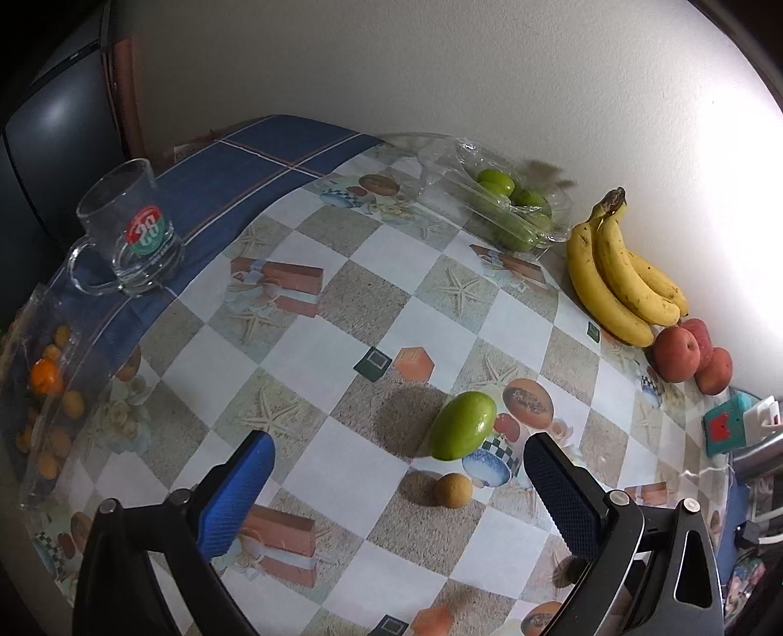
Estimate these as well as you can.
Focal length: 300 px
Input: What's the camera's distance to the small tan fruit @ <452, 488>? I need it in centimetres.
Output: It's roughly 17.3 cm from the lens.
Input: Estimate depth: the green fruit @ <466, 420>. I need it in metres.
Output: Roughly 0.183 m.
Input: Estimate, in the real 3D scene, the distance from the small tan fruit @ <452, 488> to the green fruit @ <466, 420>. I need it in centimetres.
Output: ~4.5 cm
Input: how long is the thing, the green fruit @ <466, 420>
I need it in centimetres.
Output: close to 5.4 cm
